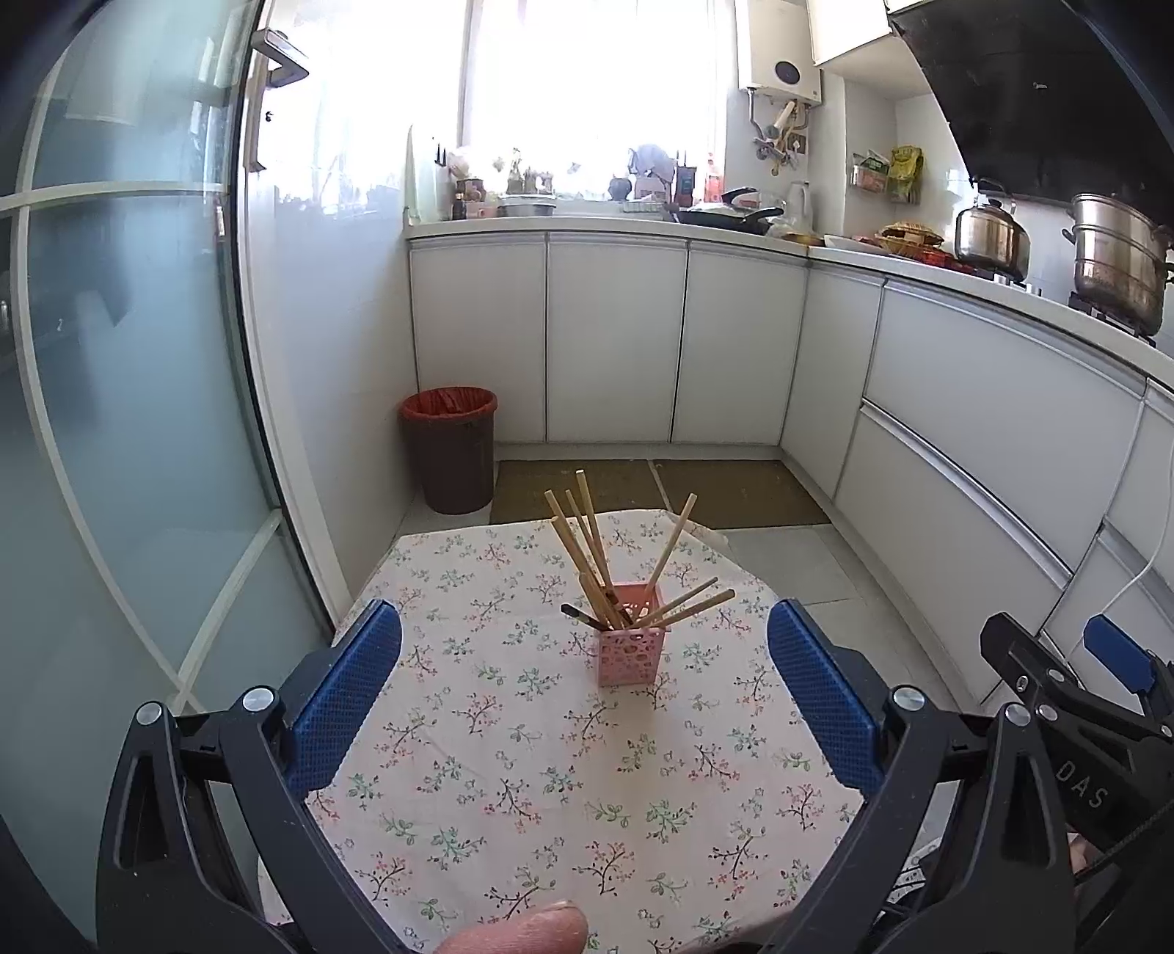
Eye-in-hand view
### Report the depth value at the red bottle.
~1540 millimeters.

